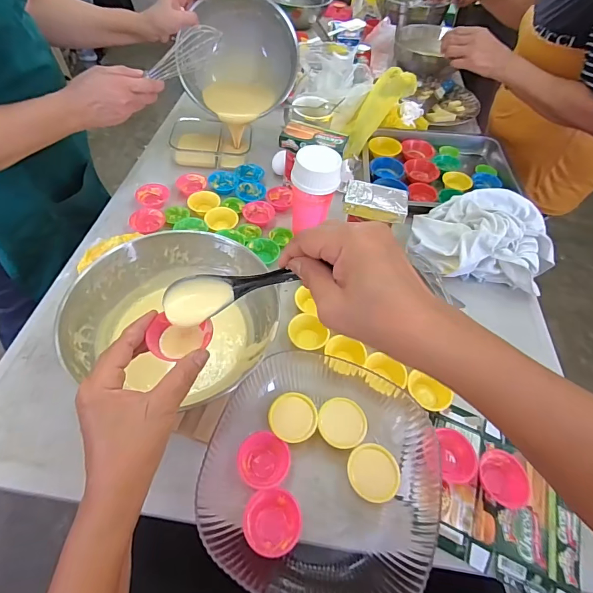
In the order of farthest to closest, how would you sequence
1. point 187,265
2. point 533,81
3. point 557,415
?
point 533,81 → point 187,265 → point 557,415

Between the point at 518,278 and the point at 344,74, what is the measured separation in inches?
22.28

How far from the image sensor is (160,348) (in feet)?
1.209

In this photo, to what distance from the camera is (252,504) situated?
0.438 meters

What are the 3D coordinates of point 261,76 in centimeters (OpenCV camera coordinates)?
(-7.4, -47.0, 78.9)

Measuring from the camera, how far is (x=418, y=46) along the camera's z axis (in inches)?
42.66

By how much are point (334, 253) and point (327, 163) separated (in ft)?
1.194

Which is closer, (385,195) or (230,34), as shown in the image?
(385,195)

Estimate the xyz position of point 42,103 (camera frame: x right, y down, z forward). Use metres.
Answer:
(-0.347, -0.266, 0.510)

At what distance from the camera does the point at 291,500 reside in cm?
44.8

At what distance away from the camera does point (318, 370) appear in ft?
1.709

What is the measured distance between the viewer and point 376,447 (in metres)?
0.479

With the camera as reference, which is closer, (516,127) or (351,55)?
(351,55)

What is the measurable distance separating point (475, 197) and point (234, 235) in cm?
41.7

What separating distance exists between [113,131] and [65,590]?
2222 millimetres

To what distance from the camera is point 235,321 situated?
1.787 feet

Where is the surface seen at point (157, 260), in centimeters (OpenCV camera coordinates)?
(-19.3, -5.4, 55.1)

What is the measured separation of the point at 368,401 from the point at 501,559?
19.6cm

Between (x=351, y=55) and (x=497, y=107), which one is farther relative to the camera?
(x=497, y=107)

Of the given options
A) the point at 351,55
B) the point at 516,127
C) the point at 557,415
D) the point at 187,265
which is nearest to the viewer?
the point at 557,415

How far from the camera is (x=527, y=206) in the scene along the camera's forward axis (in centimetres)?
66.7

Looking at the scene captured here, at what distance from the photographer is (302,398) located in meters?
0.505
